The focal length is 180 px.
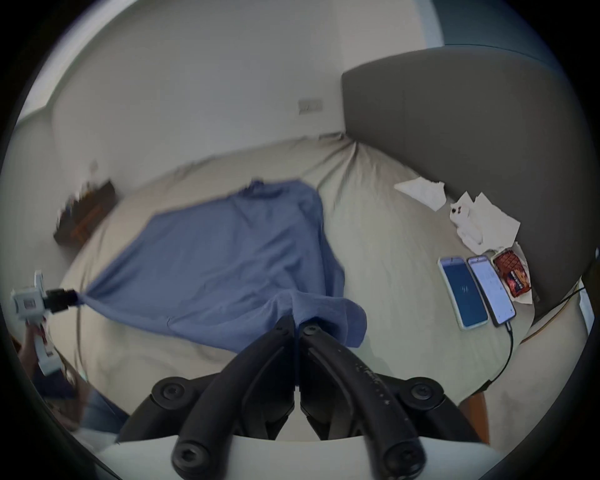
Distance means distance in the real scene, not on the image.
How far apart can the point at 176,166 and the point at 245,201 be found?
1186mm

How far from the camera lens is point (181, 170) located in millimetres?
1073

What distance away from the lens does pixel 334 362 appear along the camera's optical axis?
61 millimetres

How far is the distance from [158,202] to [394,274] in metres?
1.000

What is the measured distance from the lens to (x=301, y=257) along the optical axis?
309mm

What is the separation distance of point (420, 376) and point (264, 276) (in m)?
0.287

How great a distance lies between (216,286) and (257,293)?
87 millimetres

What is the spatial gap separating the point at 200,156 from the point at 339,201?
4.113 feet

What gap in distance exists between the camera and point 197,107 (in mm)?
898

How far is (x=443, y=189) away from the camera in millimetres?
425

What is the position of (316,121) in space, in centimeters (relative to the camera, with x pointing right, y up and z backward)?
(12.2, 88.0, -111.7)

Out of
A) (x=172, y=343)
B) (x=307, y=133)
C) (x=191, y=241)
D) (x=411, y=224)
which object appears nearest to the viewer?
(x=172, y=343)

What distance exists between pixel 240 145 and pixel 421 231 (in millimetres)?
1296

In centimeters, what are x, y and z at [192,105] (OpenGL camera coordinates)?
(-77.4, 97.4, -87.4)

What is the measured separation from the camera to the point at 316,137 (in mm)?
1139

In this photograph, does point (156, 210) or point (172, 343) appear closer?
point (172, 343)

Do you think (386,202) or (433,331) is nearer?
(433,331)

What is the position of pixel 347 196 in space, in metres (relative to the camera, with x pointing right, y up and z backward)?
(0.131, 0.123, -0.475)

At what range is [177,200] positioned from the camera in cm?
65.0

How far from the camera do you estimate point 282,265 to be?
0.297m

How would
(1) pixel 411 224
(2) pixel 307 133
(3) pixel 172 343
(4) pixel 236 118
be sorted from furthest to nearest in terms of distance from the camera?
(2) pixel 307 133 → (4) pixel 236 118 → (1) pixel 411 224 → (3) pixel 172 343

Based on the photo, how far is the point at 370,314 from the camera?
0.237 m

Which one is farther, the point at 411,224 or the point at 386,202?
the point at 386,202
